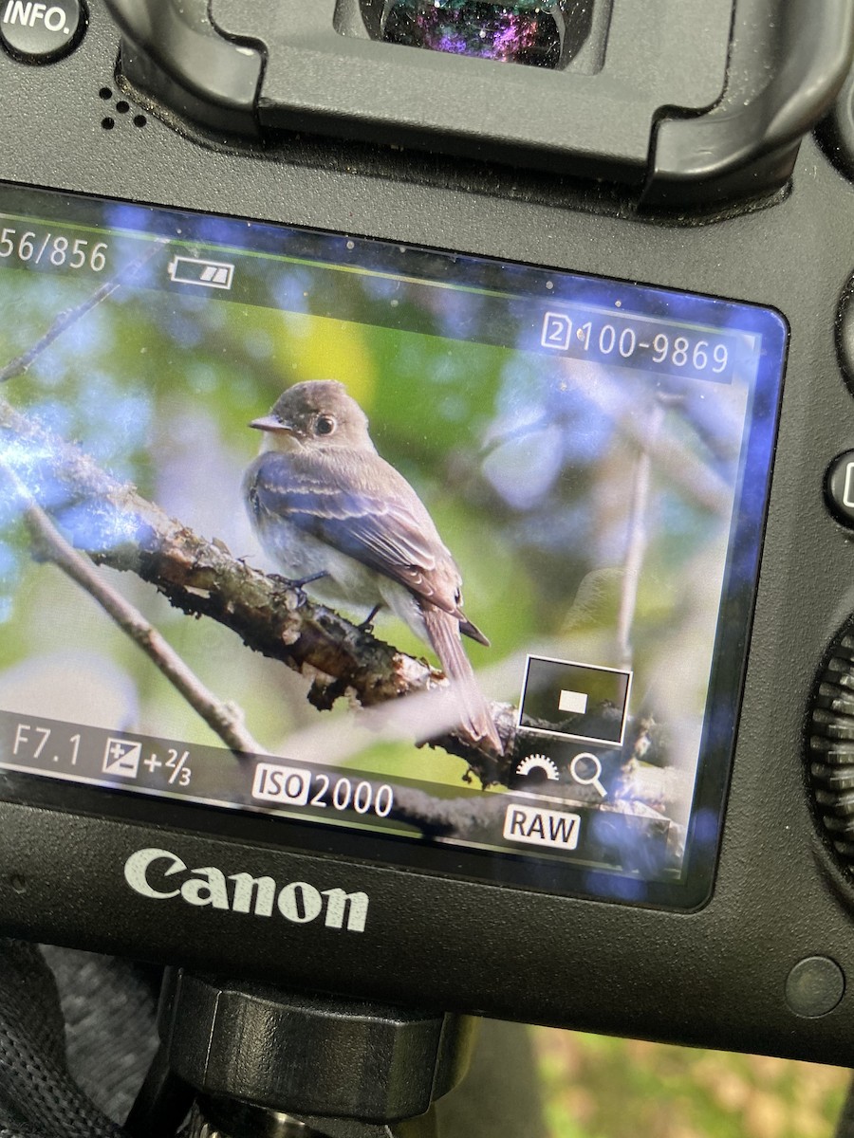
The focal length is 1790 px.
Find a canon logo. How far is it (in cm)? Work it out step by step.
Pixel: (240, 892)
Opposite edges: (124, 870), (365, 915)
Span in the image = sqrt((365 - 124)^2 + (915 - 870)^2) = 245 px
Actual span ≈ 1.8 cm
Distance = focal length * actual span / span in the image = 1790 * 1.8 / 245 = 13.2 cm
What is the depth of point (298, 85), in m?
0.133
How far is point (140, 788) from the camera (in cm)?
13.5
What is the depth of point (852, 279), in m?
0.138
